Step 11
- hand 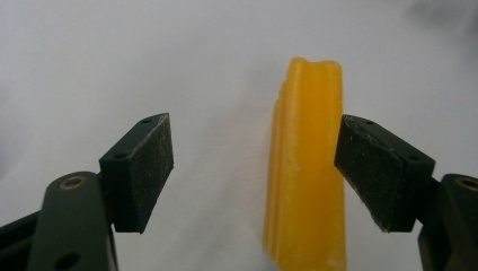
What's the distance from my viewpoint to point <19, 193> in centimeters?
17.9 centimetres
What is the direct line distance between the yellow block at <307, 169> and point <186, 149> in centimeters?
10.4 centimetres
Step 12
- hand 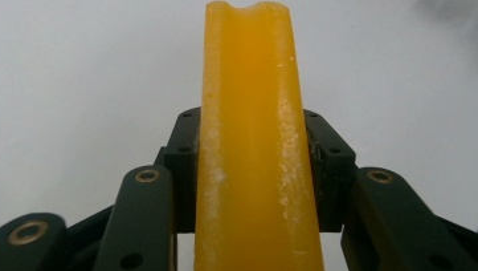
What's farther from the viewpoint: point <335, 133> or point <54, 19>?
Point <54, 19>
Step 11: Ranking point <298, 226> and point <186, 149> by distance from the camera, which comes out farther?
Point <186, 149>
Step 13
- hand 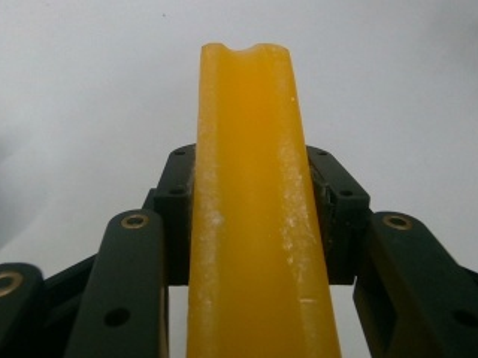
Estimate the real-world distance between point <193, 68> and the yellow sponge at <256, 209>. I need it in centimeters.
20.1 centimetres
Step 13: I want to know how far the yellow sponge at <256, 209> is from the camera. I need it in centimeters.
8.3 centimetres
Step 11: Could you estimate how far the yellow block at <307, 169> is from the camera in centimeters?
11.4 centimetres
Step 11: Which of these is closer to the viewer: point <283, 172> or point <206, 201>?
Point <283, 172>
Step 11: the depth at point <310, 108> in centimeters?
12.5 centimetres
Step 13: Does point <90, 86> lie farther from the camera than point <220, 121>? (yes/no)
Yes
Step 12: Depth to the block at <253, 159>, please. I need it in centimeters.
8.3 centimetres
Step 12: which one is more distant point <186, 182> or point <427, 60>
Point <427, 60>
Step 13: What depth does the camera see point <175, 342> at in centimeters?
18.7 centimetres
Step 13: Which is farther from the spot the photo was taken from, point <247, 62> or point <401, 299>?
Point <247, 62>
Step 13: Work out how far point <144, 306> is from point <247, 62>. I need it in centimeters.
9.2 centimetres
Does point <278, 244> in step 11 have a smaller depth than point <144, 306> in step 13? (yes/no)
No
